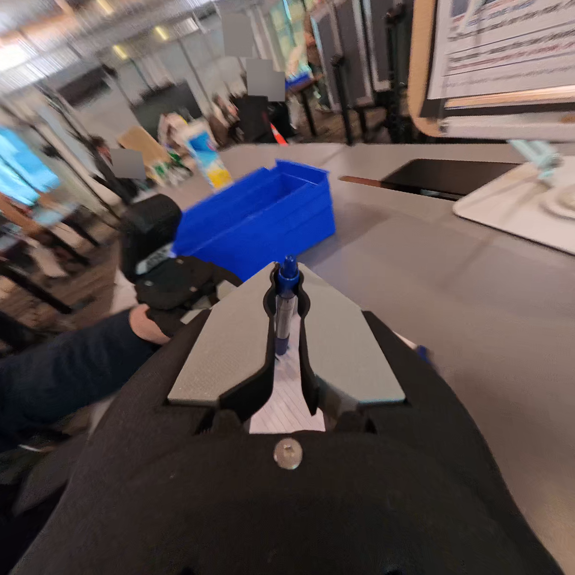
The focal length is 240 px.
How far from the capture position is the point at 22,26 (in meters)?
3.478

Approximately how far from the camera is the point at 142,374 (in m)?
0.070

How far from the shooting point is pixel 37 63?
3.775 metres

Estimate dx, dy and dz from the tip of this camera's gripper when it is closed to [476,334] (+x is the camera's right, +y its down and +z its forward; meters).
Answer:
(0.169, 0.056, 0.062)

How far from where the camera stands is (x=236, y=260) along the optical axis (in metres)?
0.363

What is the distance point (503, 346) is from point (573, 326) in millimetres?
52

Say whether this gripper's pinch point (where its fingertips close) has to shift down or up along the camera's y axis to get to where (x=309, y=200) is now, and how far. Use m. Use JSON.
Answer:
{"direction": "up", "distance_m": 0.113}

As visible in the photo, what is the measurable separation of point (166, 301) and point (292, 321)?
0.145 metres

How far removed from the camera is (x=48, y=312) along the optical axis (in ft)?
8.897

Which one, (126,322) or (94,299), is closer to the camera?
(126,322)

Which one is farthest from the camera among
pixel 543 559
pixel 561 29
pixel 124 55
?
pixel 124 55

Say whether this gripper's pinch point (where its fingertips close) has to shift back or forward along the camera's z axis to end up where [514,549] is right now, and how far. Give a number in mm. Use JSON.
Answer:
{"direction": "back", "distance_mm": 112}

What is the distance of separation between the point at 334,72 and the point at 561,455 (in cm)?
113.8

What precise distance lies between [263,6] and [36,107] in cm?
472.1

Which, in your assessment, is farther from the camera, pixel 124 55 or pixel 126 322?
pixel 124 55

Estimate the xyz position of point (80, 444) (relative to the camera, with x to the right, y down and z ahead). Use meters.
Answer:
(-0.409, 0.310, 0.476)

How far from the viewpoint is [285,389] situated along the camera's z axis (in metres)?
0.242

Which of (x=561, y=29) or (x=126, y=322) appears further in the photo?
(x=126, y=322)

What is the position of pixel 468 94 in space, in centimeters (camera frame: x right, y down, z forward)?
(17.6, -18.7, 23.4)

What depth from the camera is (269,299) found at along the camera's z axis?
0.342ft

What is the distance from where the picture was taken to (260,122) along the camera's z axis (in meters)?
2.087

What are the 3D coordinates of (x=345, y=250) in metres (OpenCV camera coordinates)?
(0.089, -0.057, 0.370)

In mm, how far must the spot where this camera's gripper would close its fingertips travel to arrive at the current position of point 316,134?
4669

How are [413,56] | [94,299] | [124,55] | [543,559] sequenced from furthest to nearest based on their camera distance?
1. [124,55]
2. [94,299]
3. [413,56]
4. [543,559]

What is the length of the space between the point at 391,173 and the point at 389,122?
2.525m

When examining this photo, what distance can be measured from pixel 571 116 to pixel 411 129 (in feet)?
8.938

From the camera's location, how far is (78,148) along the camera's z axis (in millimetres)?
4420
